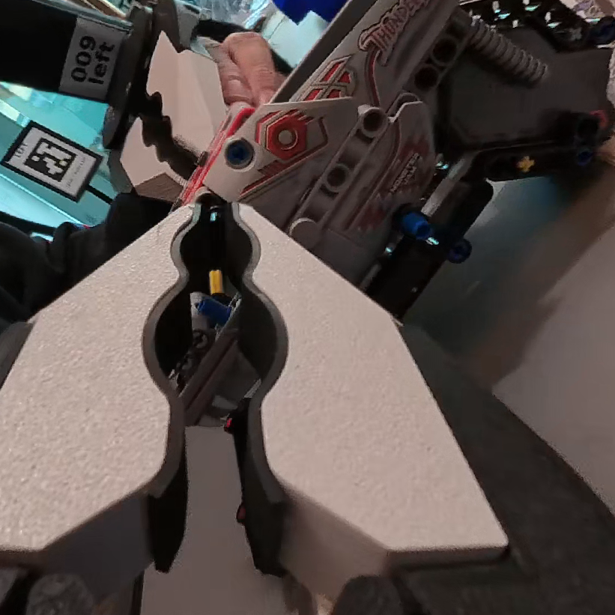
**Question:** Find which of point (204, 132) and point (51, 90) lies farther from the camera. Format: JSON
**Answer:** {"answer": "point (51, 90)"}

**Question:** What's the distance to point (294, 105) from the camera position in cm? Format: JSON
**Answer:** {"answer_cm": 14.7}

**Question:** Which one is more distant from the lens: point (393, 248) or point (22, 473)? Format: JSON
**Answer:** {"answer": "point (393, 248)"}

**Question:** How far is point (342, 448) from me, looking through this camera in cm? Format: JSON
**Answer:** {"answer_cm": 7.7}

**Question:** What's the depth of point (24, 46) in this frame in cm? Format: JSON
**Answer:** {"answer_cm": 26.7}

